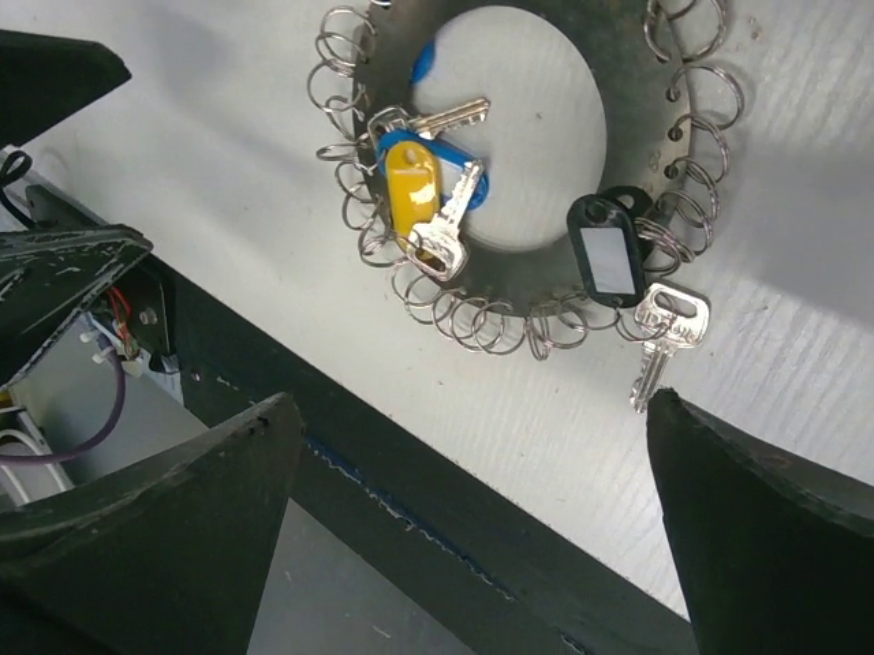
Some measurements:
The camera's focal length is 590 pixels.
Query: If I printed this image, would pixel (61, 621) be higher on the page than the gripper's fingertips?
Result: No.
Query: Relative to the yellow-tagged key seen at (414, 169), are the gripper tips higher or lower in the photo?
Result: The gripper tips are lower in the photo.
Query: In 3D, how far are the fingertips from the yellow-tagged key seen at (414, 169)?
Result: 4.5in away.
